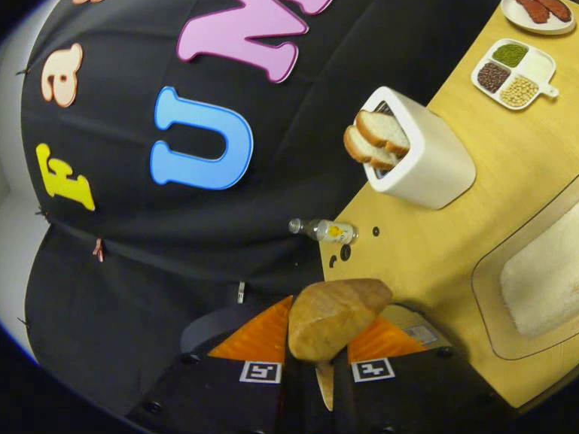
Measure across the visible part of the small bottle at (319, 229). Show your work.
True size ≈ 19.5 cm
Edges: (288, 225), (357, 235)
Apparent size = sqrt((357 - 288)^2 + (235 - 225)^2) = 70 px
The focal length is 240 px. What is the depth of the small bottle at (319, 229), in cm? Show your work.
Depth = focal length * true size / apparent size = 240 * 19.5 / 70 = 66.9 cm
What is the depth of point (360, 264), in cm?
62.6
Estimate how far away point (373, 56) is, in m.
0.50
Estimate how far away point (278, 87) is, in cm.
54.4
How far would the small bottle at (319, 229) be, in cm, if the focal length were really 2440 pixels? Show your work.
Depth = focal length * true size / apparent size = 2440 * 19.5 / 70 = 679.7 cm
